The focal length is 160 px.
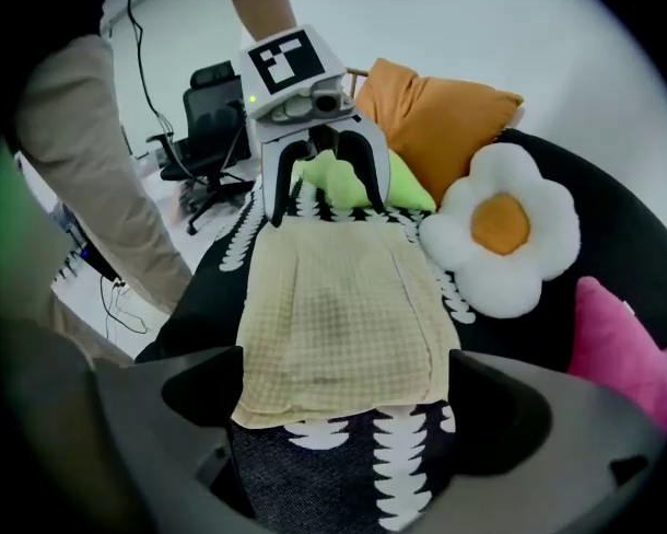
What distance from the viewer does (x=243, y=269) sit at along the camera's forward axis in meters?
0.23

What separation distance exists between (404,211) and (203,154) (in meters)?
1.31

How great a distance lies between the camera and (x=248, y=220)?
325mm

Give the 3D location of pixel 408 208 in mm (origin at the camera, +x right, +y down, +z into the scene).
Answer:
(166, -130, 334)

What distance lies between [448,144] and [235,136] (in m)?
1.28

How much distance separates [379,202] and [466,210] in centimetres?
25.5

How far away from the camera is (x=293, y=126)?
0.437ft

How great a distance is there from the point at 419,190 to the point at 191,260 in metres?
1.13

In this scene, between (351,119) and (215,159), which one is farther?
(215,159)

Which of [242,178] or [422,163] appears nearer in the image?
[422,163]

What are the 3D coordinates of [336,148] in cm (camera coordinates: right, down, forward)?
(0.2, -13.9, 16.8)

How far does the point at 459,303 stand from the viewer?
194mm

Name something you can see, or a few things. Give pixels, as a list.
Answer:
- black office chair (212,131)

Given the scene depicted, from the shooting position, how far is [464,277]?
20.4cm

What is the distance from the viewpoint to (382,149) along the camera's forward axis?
0.14 meters

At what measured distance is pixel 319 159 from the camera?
1.089 ft

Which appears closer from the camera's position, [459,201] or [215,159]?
[459,201]

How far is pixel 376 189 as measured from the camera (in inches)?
6.27
